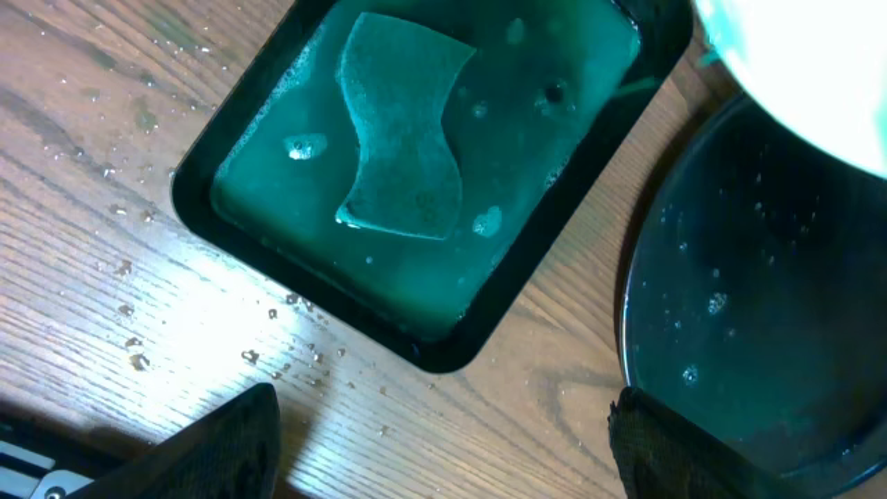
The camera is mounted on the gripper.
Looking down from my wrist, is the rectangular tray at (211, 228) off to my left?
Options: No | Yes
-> Yes
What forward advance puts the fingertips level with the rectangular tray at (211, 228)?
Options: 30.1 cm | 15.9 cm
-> 15.9 cm
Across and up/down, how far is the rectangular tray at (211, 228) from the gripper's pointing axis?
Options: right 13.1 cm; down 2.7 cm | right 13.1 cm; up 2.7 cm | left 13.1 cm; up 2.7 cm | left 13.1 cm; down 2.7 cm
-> left 13.1 cm; down 2.7 cm
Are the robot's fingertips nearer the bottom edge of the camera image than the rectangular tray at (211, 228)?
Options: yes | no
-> yes
